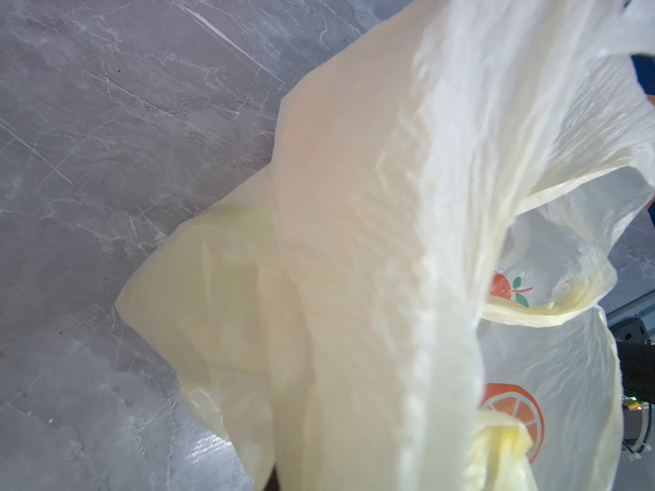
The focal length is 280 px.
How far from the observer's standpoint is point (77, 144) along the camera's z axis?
0.25 metres

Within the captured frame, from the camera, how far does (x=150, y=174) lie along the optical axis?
26.2 cm

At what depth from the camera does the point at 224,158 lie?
289 millimetres

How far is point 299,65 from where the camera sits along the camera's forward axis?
1.109ft

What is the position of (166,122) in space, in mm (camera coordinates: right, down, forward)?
(-167, -120, 276)

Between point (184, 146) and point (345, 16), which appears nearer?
point (184, 146)

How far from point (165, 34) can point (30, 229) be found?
22.8 cm

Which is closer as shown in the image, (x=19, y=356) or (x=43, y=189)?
(x=19, y=356)

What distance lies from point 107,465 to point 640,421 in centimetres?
63.3

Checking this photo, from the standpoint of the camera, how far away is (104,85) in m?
0.26

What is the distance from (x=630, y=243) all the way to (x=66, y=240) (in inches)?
30.51

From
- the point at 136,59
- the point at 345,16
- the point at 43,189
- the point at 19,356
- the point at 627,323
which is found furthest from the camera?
the point at 627,323

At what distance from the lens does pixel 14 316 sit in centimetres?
21.2

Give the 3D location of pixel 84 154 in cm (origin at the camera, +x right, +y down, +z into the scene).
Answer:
(-22.9, -8.1, 24.7)

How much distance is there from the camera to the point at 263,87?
31.7 centimetres

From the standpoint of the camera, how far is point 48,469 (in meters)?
0.20

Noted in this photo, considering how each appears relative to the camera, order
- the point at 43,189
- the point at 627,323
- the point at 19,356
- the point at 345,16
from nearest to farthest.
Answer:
the point at 19,356, the point at 43,189, the point at 345,16, the point at 627,323

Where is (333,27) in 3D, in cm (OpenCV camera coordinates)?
(0.7, -27.4, 36.6)

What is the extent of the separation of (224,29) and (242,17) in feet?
0.10

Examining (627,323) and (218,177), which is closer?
(218,177)

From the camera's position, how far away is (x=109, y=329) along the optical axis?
9.13 inches

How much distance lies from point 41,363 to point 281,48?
383mm
